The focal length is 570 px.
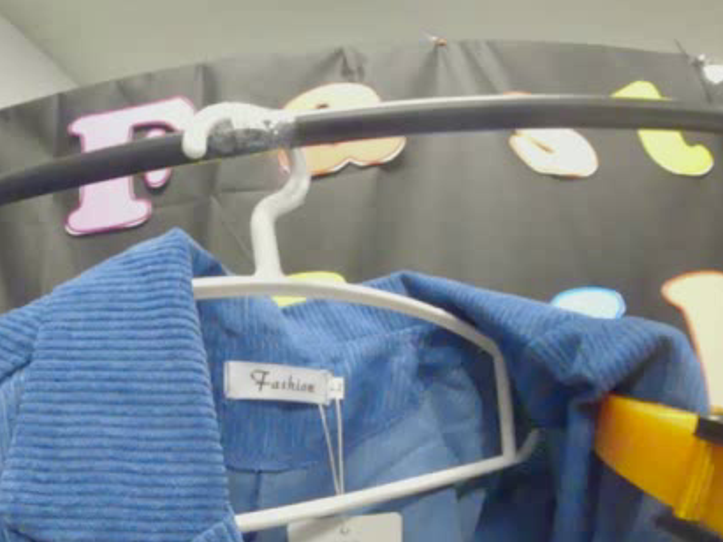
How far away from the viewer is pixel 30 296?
887 mm

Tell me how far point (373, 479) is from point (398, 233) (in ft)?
2.461

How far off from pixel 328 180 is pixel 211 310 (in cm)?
85.0

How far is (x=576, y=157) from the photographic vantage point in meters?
1.018

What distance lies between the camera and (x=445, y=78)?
3.696 ft

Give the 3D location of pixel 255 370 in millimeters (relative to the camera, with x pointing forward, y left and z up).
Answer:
(199, 38, -41)

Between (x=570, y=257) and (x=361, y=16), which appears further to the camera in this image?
(x=361, y=16)

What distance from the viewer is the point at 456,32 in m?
2.699

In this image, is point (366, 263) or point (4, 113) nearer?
point (366, 263)

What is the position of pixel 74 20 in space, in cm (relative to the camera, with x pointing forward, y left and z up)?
(214.7, 118.1, 139.7)

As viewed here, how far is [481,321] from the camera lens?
0.248 metres

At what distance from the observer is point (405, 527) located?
0.701 ft

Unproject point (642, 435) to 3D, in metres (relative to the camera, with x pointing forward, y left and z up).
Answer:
(0.166, -0.100, -0.054)

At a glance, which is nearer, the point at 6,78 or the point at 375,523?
the point at 375,523

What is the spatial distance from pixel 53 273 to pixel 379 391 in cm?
87.7

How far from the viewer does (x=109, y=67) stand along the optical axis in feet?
8.447

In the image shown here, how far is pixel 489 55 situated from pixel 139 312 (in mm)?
1225

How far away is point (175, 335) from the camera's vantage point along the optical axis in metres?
0.149

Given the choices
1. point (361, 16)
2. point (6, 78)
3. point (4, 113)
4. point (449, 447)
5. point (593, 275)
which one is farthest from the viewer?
point (361, 16)

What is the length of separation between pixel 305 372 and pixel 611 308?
752 millimetres

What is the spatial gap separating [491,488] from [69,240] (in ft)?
3.134

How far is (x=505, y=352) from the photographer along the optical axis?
24.1 cm

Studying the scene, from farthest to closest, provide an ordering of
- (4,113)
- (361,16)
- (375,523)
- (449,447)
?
(361,16), (4,113), (449,447), (375,523)
